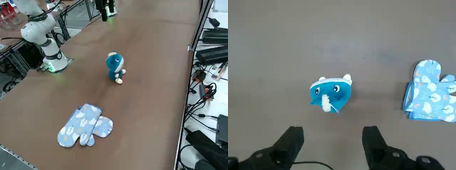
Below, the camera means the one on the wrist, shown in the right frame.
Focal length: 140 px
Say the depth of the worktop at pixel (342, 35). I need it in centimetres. 57.0 centimetres.
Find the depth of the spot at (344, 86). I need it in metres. Roughly 0.446 metres.
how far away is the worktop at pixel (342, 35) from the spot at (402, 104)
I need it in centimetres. Around 40.0 centimetres.
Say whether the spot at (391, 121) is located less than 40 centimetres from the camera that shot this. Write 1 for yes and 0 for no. 0
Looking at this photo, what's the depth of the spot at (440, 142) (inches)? Somewhere near 24.9 inches.
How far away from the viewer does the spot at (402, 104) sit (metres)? Approximately 0.609 metres.
